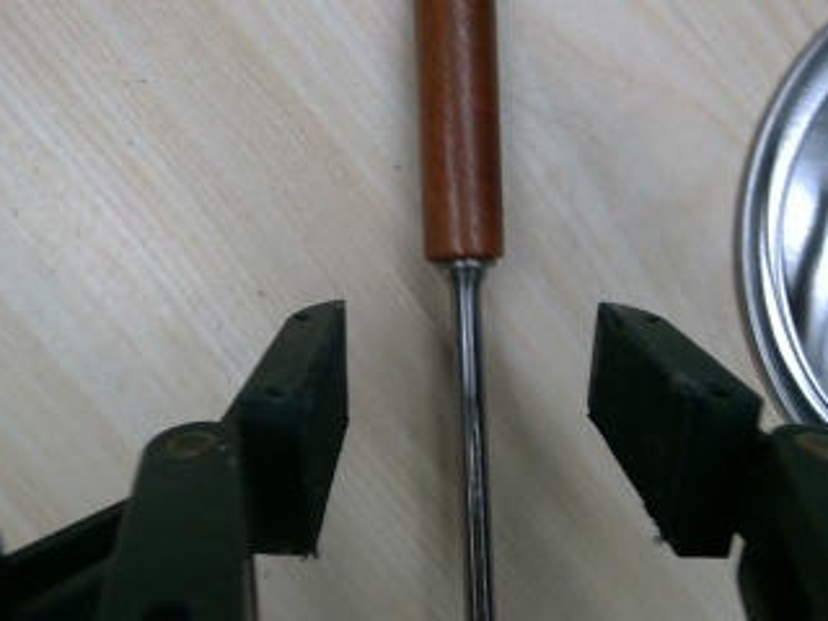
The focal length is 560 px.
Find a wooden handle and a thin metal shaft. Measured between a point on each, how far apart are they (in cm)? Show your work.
Wooden handle: pixel (454, 190), depth ~ 11.6 cm
Thin metal shaft: pixel (464, 272), depth ~ 10.2 cm
Offset in the image plane ~ 1.8 cm
Depth offset = 11.6 - 10.2 = 1.4 cm
Straight-line distance = sqrt(offset in the image plane**2 + depth offset**2) = sqrt(1.8**2 + 1.4**2) = 2.3 cm
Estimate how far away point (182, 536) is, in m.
0.054
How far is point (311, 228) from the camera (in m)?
0.131
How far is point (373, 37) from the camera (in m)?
0.131
